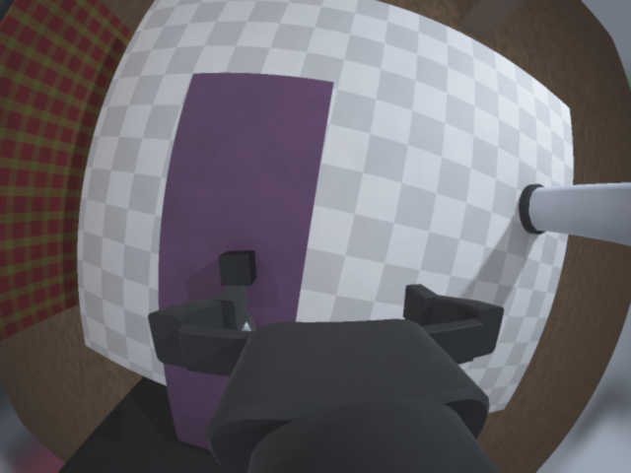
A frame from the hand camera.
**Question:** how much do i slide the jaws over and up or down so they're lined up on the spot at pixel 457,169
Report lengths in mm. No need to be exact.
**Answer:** 208 millimetres right / 119 millimetres up

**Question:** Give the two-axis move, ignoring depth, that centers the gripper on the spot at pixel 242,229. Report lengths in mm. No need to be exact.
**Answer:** 97 millimetres left / 31 millimetres up

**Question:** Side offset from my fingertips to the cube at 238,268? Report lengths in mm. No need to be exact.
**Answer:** 94 millimetres left

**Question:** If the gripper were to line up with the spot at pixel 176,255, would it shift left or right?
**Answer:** left

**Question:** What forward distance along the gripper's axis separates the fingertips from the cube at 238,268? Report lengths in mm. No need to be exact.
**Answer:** about 151 millimetres

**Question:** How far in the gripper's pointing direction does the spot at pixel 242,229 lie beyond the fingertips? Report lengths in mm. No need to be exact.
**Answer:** about 188 millimetres

